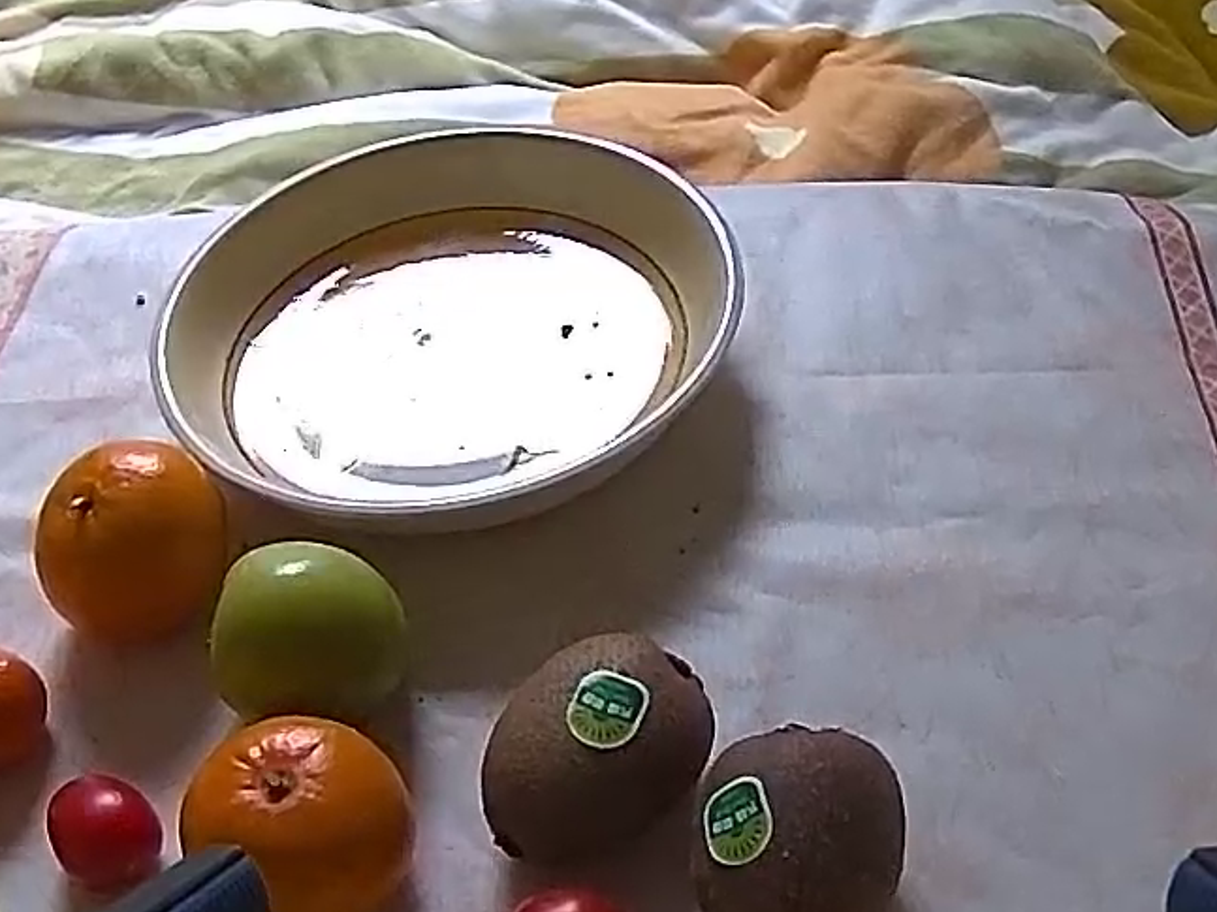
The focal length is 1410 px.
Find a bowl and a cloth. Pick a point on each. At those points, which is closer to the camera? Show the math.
Bowl: pixel (452, 326), depth: about 48.5 cm
Cloth: pixel (1058, 497), depth: about 43.3 cm
Compare the depths: 43.3 < 48.5
Closer: cloth
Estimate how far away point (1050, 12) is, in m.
0.921
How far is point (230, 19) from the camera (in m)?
0.978
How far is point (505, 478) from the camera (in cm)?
43.6
